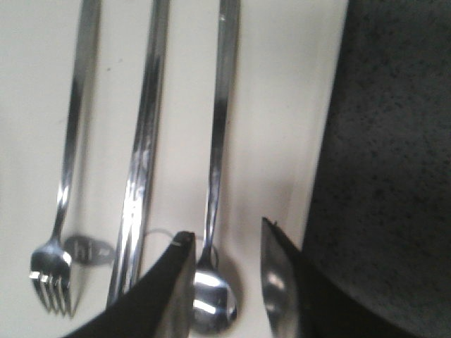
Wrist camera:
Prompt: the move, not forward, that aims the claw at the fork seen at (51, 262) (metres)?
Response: 0.094 metres left, 0.043 metres down

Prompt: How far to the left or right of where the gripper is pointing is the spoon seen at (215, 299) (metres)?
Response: 0.007 metres left

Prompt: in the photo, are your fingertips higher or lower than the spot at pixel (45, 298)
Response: Higher

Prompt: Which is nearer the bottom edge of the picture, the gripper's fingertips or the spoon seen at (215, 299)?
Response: The spoon seen at (215, 299)

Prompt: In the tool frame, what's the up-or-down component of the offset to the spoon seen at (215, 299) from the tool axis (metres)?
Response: 0.057 metres down

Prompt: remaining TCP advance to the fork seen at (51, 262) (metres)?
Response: Approx. 0.054 metres

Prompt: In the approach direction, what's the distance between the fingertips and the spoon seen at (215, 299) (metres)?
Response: Approx. 0.042 metres

